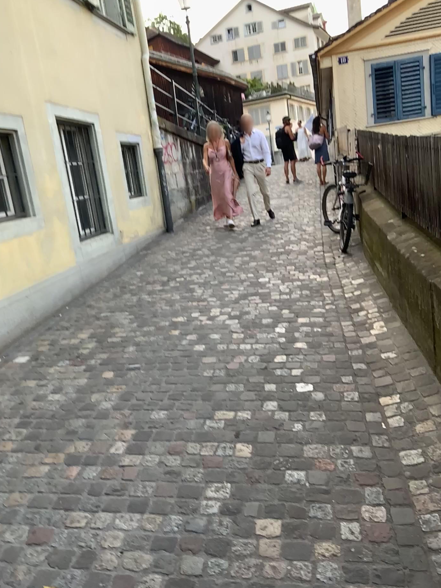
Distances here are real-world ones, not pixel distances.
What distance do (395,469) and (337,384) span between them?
80 centimetres

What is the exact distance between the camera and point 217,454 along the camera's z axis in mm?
2470

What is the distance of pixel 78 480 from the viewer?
7.76 feet

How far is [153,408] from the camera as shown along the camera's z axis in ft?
9.63

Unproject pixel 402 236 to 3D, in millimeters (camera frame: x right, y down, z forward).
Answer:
(1261, -400, 3554)

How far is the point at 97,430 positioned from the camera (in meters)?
2.76

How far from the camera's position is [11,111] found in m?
4.87

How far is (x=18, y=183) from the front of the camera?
4821 mm

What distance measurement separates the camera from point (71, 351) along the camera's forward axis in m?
3.87

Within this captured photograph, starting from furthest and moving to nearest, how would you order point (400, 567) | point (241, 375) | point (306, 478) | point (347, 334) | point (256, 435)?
point (347, 334)
point (241, 375)
point (256, 435)
point (306, 478)
point (400, 567)

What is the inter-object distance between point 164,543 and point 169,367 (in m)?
1.55

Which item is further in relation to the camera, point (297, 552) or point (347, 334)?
point (347, 334)

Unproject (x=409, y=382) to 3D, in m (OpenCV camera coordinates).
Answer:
(1.05, 0.49, 2.84)

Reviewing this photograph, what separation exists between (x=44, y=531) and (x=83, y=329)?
7.77 feet

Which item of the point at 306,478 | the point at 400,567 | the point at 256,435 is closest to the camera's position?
the point at 400,567

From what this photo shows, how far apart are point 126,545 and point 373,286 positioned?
3.25 metres

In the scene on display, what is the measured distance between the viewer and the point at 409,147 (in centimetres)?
334

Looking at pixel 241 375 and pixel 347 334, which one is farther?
pixel 347 334

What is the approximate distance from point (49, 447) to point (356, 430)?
1.56 metres

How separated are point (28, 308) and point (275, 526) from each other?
10.3 feet

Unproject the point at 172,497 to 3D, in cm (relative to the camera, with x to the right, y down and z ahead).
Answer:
(-21, 87, 221)

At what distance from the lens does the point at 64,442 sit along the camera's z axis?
8.79 ft
